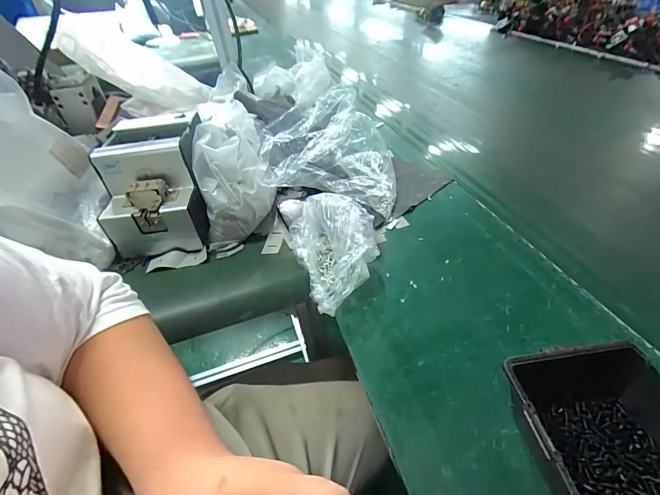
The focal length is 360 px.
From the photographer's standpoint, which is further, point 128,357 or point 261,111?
point 261,111

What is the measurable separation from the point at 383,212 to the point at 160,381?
15.27 inches

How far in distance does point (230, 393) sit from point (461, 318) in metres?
0.313

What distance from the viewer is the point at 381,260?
49.6 cm

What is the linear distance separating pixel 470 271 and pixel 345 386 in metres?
0.246

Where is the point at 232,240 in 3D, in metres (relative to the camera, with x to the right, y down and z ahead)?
(-0.144, -0.011, 0.528)

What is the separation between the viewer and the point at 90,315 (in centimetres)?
31.2

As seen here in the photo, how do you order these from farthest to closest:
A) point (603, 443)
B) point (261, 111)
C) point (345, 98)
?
point (261, 111), point (345, 98), point (603, 443)

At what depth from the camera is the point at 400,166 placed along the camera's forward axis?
2.272 ft

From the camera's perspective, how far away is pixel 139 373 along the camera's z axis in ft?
0.968

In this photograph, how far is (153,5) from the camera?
190.8 cm

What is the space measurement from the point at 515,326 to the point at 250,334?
1.081m

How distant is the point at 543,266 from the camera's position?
0.468 meters

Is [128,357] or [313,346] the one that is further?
[313,346]

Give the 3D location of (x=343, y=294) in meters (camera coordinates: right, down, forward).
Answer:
(0.015, 0.055, 0.426)

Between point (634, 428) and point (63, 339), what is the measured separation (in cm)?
46.9

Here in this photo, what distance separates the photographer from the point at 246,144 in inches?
21.26

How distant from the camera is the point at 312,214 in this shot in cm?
50.8

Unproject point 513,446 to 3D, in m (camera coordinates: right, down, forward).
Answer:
(0.158, 0.171, 0.308)

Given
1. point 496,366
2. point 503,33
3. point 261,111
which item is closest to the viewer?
point 496,366

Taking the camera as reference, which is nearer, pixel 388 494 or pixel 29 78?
pixel 29 78

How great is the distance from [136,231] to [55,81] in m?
0.329

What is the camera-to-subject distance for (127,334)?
12.66 inches
